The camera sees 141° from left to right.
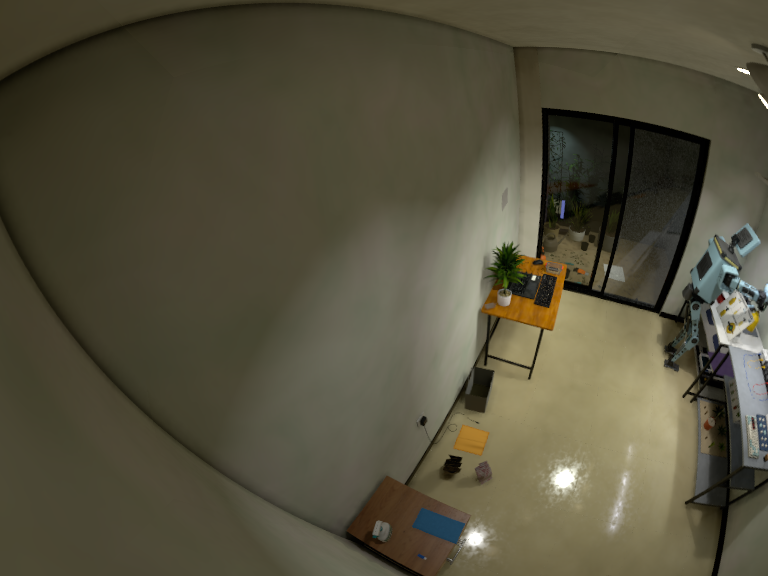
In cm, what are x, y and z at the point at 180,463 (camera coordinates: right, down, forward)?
(-36.8, 31.7, 41.6)

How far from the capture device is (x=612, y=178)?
235.4 centimetres

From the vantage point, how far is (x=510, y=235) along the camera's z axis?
2.913 metres

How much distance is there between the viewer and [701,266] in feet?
5.417

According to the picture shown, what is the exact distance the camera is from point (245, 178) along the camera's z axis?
58.7cm

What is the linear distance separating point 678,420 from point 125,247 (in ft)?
11.800

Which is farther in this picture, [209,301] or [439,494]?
[439,494]

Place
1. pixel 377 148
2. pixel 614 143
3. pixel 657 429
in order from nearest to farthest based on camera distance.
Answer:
pixel 377 148, pixel 657 429, pixel 614 143

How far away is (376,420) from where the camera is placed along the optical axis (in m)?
1.344

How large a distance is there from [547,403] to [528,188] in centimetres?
212.5

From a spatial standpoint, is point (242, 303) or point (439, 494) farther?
point (439, 494)

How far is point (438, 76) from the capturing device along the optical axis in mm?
1133

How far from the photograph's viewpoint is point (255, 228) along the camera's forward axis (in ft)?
2.106

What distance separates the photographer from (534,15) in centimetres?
82.5

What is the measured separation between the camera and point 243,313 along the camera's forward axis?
26.09 inches

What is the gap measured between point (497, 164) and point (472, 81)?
2.527 ft

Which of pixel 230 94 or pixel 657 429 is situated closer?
pixel 230 94

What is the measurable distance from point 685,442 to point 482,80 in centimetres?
330.2

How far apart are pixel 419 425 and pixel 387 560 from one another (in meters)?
1.024

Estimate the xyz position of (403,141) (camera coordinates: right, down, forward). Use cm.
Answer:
(7.0, -52.7, 103.4)

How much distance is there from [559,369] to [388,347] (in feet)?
7.046

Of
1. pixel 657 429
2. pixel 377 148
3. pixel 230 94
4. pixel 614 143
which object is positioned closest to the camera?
pixel 230 94

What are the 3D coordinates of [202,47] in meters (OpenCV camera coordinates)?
(-0.350, -0.464, 0.401)
